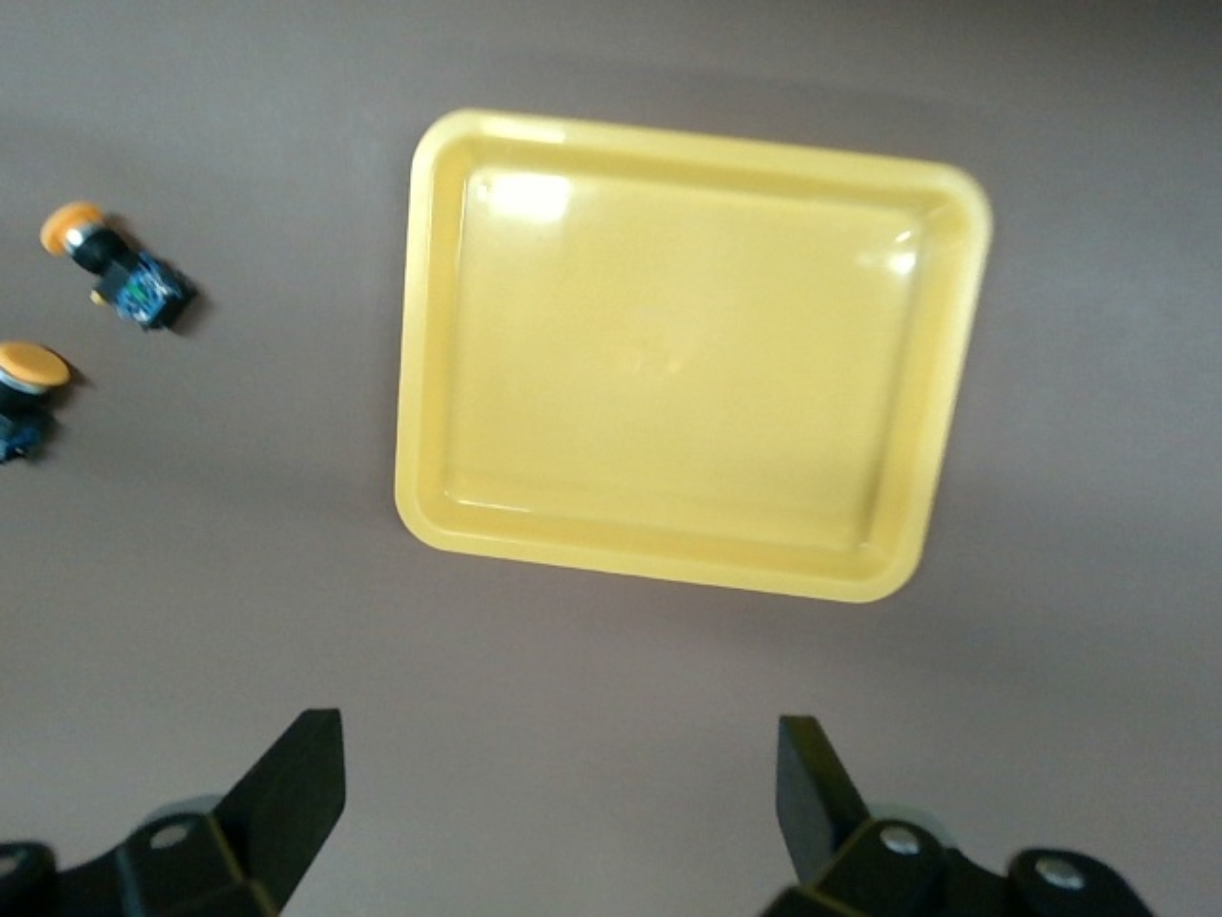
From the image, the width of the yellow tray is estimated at 338 mm.
